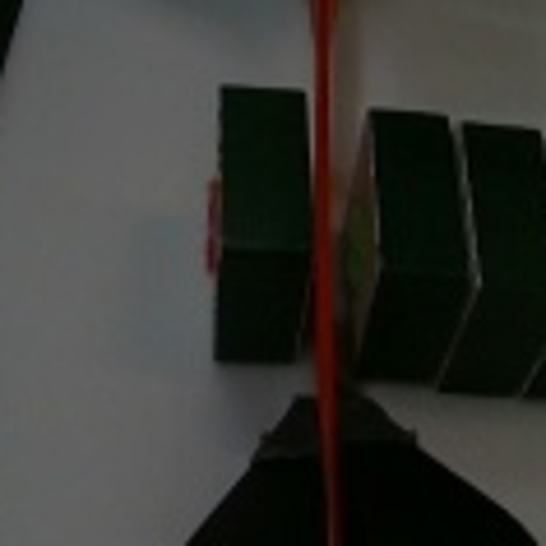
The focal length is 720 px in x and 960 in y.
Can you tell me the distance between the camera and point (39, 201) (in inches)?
7.60

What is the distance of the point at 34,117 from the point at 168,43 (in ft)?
0.143

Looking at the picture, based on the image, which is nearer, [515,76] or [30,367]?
[30,367]

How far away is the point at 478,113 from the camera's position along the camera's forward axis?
0.721 ft

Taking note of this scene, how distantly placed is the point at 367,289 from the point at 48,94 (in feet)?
0.354

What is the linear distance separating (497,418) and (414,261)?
0.048m

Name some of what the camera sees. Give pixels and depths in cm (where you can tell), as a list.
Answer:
- sushi roll [474,252]: 15.1 cm
- white cutting board [53,428]: 16.5 cm
- red knife [326,159]

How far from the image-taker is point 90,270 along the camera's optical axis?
0.605ft

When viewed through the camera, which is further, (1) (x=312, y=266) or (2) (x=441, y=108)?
(2) (x=441, y=108)

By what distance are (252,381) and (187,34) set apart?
9.3cm

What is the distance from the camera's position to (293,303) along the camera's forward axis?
160 mm

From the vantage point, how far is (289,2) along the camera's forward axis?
0.233 m

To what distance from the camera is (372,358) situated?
16.9 centimetres

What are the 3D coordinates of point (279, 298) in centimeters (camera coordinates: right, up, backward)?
(0.2, -0.4, -15.8)

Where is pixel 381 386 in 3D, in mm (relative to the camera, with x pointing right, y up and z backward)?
(27, -21, -177)

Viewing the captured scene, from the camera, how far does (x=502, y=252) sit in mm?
151

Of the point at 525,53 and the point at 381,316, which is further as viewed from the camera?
the point at 525,53

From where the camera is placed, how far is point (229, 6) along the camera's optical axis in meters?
0.230
